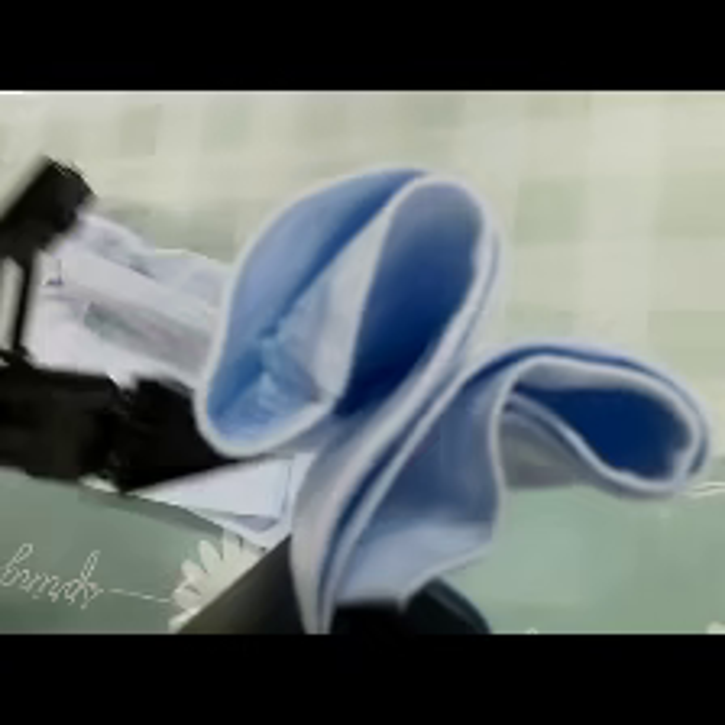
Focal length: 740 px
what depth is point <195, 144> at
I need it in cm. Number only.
55
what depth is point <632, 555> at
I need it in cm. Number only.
39
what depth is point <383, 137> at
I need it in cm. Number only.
50
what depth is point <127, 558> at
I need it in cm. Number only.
53
